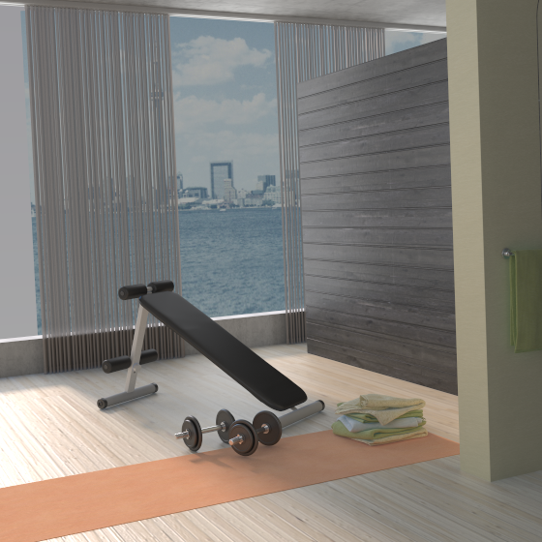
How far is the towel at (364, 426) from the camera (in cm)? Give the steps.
Endpoints: (337, 419), (422, 421)
Real size ~ 43.7 cm
Apparent size = sqrt((422 - 337)**2 + (421 - 419)**2) = 85 px
Focal length ~ 860 px
Depth = focal length * real size / apparent size = 860 * 43.7 / 85 = 442.1 cm
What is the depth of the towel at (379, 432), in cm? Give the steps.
Endpoints: (332, 429), (427, 433)
Real size ~ 48.8 cm
Apparent size = sqrt((427 - 332)**2 + (433 - 429)**2) = 95 px
Depth = focal length * real size / apparent size = 860 * 48.8 / 95 = 441.8 cm
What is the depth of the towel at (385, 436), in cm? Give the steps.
Endpoints: (351, 438), (428, 432)
Real size ~ 39.4 cm
Apparent size = sqrt((428 - 351)**2 + (438 - 432)**2) = 77 px
Depth = focal length * real size / apparent size = 860 * 39.4 / 77 = 440.1 cm
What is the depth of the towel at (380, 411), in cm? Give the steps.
Endpoints: (336, 406), (422, 414)
Real size ~ 44.0 cm
Apparent size = sqrt((422 - 336)**2 + (414 - 406)**2) = 86 px
Depth = focal length * real size / apparent size = 860 * 44.0 / 86 = 440.0 cm
